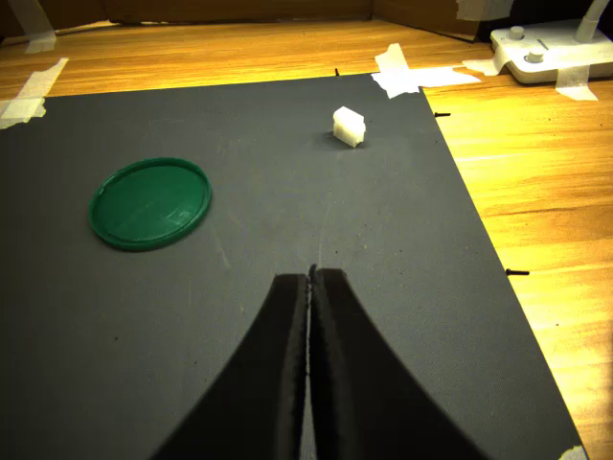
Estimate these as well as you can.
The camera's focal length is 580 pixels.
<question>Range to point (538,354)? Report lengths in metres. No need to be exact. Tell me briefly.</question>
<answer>From the viewpoint of this photo, point (538,354) is 0.27 metres away.</answer>
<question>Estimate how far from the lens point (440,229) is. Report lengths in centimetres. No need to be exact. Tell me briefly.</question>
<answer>In this image, the depth of point (440,229) is roughly 33 centimetres.</answer>
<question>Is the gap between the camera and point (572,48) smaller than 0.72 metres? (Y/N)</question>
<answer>Y.</answer>
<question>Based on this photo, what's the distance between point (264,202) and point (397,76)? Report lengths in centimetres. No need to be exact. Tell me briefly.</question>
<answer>Point (264,202) and point (397,76) sit about 16 centimetres from each other.</answer>
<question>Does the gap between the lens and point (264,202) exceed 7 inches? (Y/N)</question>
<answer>Y.</answer>
